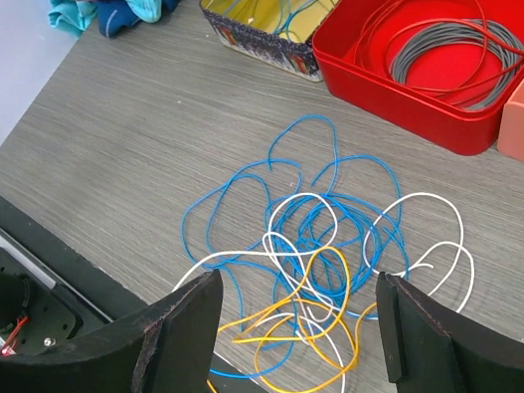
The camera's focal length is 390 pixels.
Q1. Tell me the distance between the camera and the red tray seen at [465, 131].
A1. ~0.308 meters

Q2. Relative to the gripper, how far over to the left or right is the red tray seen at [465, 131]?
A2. 0.128 meters to the right

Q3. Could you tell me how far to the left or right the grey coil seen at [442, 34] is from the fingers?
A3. 0.134 meters to the right

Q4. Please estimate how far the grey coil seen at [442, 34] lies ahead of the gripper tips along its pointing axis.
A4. ~0.311 meters

